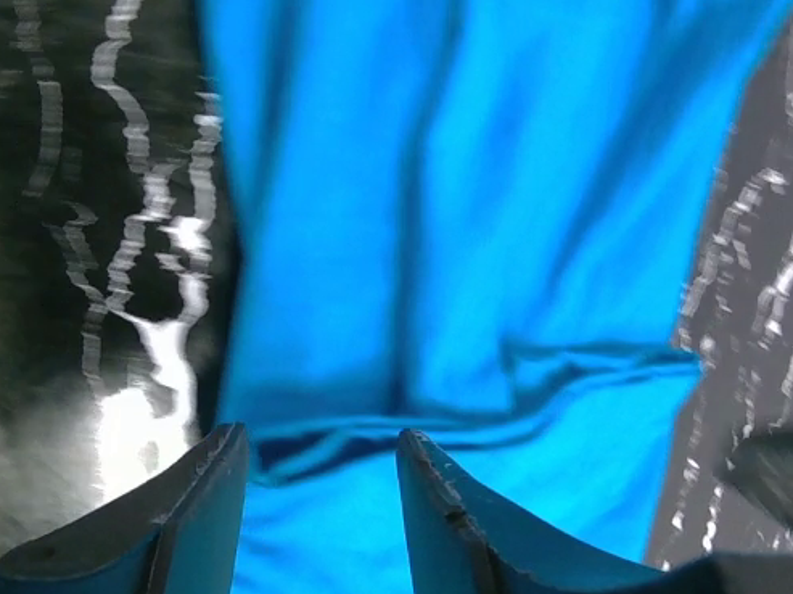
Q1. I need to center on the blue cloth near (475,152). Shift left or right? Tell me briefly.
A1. The blue cloth? right.

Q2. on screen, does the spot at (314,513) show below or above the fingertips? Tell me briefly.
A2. In the 2D image, the spot at (314,513) is below the fingertips.

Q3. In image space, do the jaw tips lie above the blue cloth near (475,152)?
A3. No.

